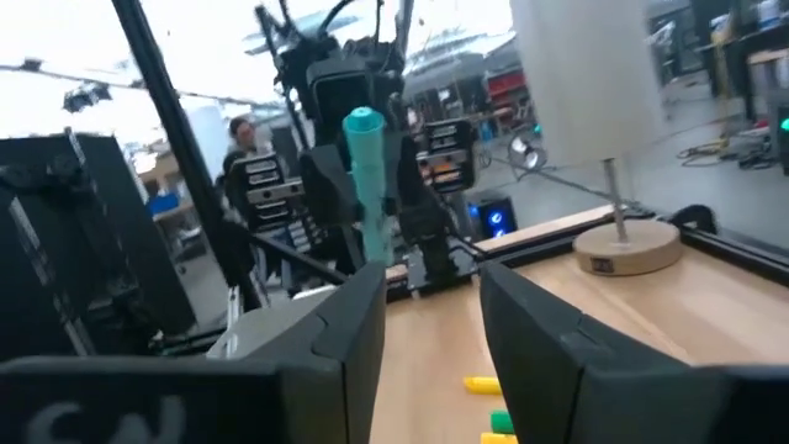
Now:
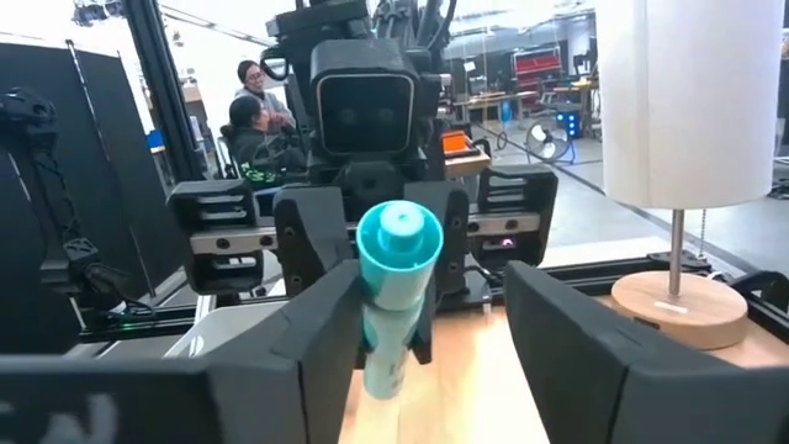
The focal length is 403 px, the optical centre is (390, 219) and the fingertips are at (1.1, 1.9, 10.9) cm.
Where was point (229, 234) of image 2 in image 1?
[271, 187]
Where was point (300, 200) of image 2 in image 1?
[313, 154]
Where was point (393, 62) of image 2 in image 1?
[358, 66]
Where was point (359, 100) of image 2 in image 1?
[339, 92]
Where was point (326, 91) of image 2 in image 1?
[319, 89]
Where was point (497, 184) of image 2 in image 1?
[438, 135]
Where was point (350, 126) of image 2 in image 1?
[336, 108]
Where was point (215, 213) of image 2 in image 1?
[258, 180]
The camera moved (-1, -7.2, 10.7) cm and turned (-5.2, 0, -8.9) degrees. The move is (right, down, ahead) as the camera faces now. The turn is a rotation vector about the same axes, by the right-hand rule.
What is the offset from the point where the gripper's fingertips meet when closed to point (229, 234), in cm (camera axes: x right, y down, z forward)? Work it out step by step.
Same point in image 1: (271, 187)
Lens distortion: small
With the camera's turn undone = (271, 187) rotated by (5.2, 0, 8.9) degrees = (279, 132)
Parallax in y = 132 - 234 = -102 px
Pixels from centre = 132 - 219 = -87 px
Depth = (focal length * move down - pixels from centre * move ahead) / parallax = (403 * (-7.2) - (-87) * 10.7) / (-102) = (-2901.6 - (-930.9)) / (-102) = -1970.7 / (-102) = 19.3 cm
Right of the camera = (x - centre x) * depth / focal length = (229 - 390) * 19.3 / 403 = -7.7 cm
Down from the camera = (y - centre y) * depth / focal length = (234 - 219) * 19.3 / 403 = 0.7 cm
From the fingertips = (right, down, depth) - fingertips = (-7.7, 0.7, 19.3) - (1.1, 1.9, 10.9) = (-8.8, -1.2, 8.4) cm
Is that point where the fingertips would close? no
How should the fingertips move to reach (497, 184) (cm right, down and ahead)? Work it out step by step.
Same point in image 1: (438, 135)
Lens distortion: small
With the camera's turn undone = (438, 135) rotated by (5.2, 0, 8.9) degrees = (455, 105)
Parallax in y = 105 - 184 = -79 px
Pixels from centre = 105 - 219 = -114 px
Depth = (focal length * move down - pixels from centre * move ahead) / parallax = (403 * (-7.2) - (-114) * 10.7) / (-79) = (-2901.6 - (-1219.8)) / (-79) = -1681.8 / (-79) = 21.3 cm
Right of the camera = (x - centre x) * depth / focal length = (497 - 390) * 21.3 / 403 = 5.7 cm
Down from the camera = (y - centre y) * depth / focal length = (184 - 219) * 21.3 / 403 = -1.8 cm
From the fingertips = (right, down, depth) - fingertips = (5.7, -1.8, 21.3) - (1.1, 1.9, 10.9) = (4.6, -3.7, 10.4) cm
Is that point where the fingertips would close? no
